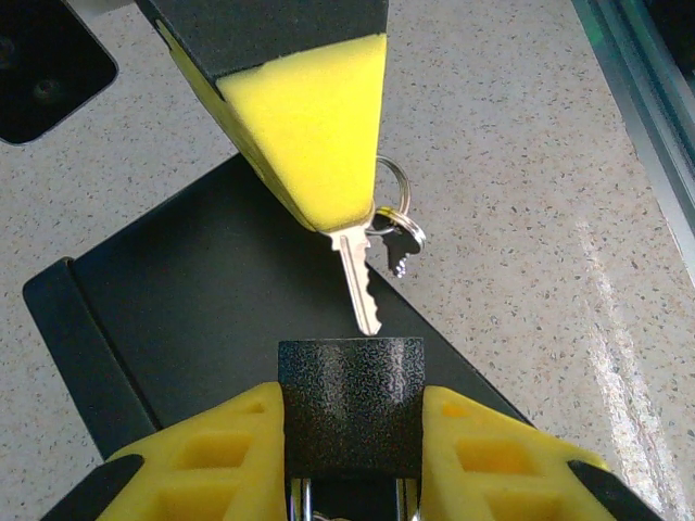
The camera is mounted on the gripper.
Give me the range from the camera to pixel <175, 93>. [centimetres] Tell me briefly.
Answer: The camera is 41.8 cm from pixel <175, 93>.
Give me the range from the camera to pixel <418, 401>. [centimetres] Tell me briefly.
Answer: The camera is 8.4 cm from pixel <418, 401>.
Give me the range from the camera to pixel <519, 304>. [centimetres] Tell me briefly.
Answer: The camera is 28.3 cm from pixel <519, 304>.
Give me the range from the camera to pixel <7, 137>. [centimetres] Tell me briefly.
Answer: The camera is 12.8 cm from pixel <7, 137>.
Give me the range from the camera to pixel <575, 38>. [centimetres] Tell me briefly.
Answer: The camera is 36.5 cm from pixel <575, 38>.
Give me the range from the camera to pixel <3, 352>. [centimetres] Tell me briefly.
Answer: The camera is 33.2 cm from pixel <3, 352>.
what is distance between pixel <575, 38> and pixel <418, 401>
[centimetres] Tell me briefly.
Answer: Close to 40.2 cm.
